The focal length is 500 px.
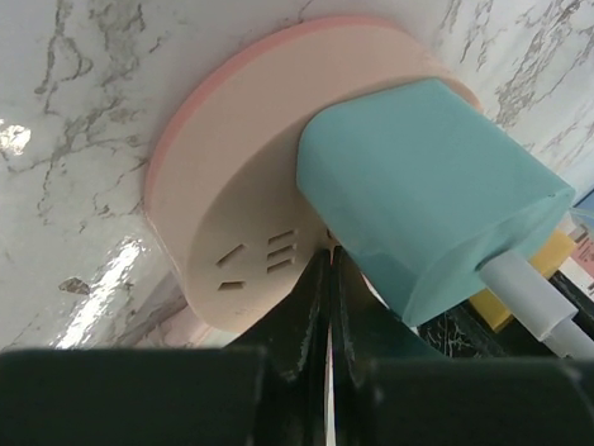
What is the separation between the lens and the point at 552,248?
12.8 cm

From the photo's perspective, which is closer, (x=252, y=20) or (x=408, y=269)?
(x=408, y=269)

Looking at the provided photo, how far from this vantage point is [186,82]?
0.392ft

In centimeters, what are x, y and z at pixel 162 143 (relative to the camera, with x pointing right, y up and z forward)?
(-3.3, 2.0, 12.6)

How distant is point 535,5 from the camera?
0.161 meters

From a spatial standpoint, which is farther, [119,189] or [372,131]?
[119,189]

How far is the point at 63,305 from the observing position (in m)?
0.155

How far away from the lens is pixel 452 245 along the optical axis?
88 mm

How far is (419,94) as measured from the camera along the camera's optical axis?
11.1 centimetres

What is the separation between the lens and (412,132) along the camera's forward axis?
0.341 ft

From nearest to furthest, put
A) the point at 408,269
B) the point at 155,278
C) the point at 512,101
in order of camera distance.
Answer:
1. the point at 408,269
2. the point at 155,278
3. the point at 512,101

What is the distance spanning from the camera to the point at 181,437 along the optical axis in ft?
0.103

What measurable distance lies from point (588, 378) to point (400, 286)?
0.210 feet

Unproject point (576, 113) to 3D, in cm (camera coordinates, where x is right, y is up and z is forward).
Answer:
(14.2, 5.5, 23.8)

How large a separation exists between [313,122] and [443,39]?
7.0 cm

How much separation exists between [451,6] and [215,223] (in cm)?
9.5

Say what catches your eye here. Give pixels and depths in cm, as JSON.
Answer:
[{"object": "teal plug", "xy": [429, 197], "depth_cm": 9.3}, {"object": "round pink socket", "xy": [228, 197], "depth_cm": 11.5}]
